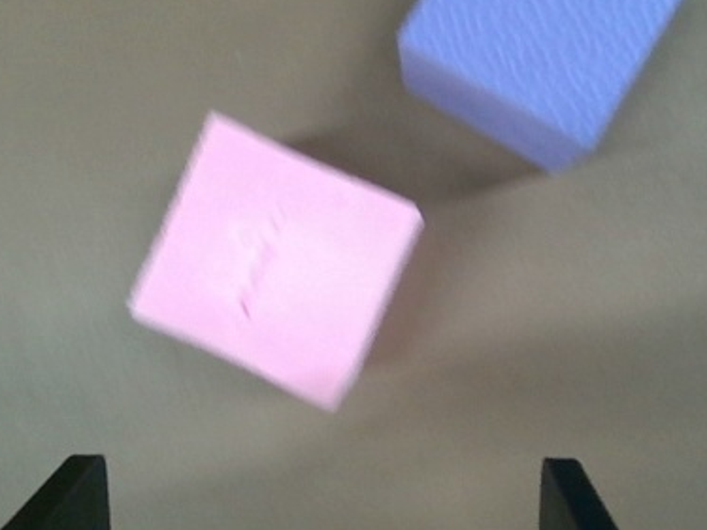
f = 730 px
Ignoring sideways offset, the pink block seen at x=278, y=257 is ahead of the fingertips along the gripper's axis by 40 mm.
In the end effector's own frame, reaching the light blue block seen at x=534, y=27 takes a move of 54 mm to the right, 111 mm up and 40 mm forward.
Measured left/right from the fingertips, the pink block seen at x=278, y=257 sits 15 mm to the left.
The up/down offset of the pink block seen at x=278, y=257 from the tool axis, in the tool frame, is 50 mm up.
